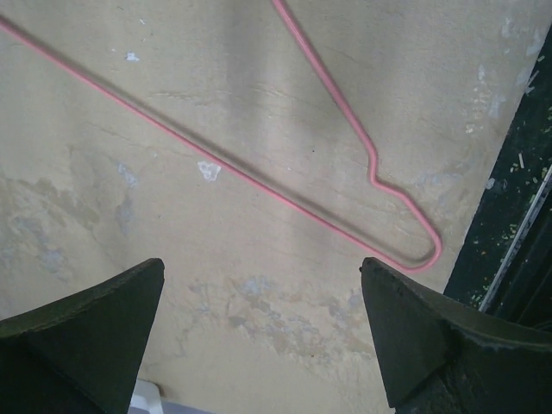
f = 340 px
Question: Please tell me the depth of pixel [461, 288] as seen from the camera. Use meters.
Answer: 0.265 m.

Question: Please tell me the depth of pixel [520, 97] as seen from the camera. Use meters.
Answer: 0.175 m.

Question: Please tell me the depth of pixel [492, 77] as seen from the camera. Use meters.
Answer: 0.174 m.

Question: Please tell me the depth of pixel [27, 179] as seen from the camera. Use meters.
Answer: 0.282 m.

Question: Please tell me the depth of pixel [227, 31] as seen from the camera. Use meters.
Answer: 0.189 m.

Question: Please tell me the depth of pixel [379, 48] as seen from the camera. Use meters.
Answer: 0.178 m.

